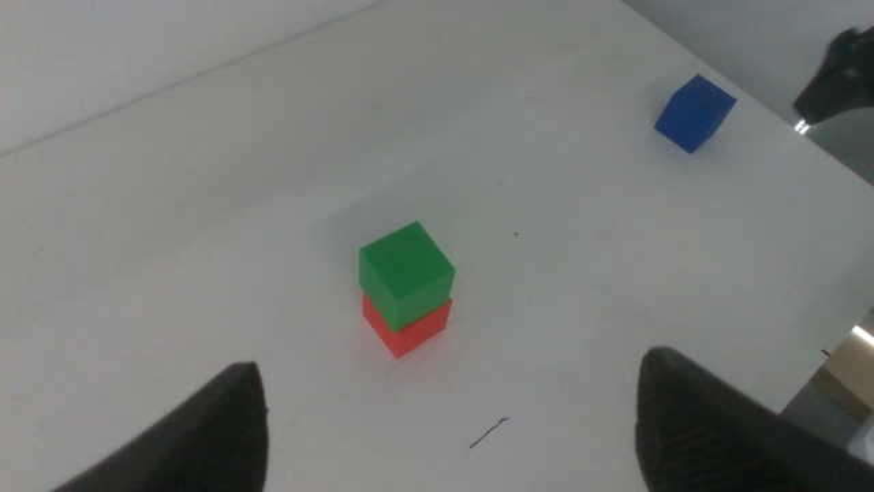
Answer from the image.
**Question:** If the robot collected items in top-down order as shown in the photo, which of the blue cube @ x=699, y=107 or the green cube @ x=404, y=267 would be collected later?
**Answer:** the green cube

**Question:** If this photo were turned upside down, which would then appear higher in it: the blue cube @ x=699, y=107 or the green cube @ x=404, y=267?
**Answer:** the green cube

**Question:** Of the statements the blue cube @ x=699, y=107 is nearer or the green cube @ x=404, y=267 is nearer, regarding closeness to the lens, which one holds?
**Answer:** the green cube is nearer

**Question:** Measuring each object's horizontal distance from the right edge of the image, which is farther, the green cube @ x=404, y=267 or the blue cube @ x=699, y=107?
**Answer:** the green cube

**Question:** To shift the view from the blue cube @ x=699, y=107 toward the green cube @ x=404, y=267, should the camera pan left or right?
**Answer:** left

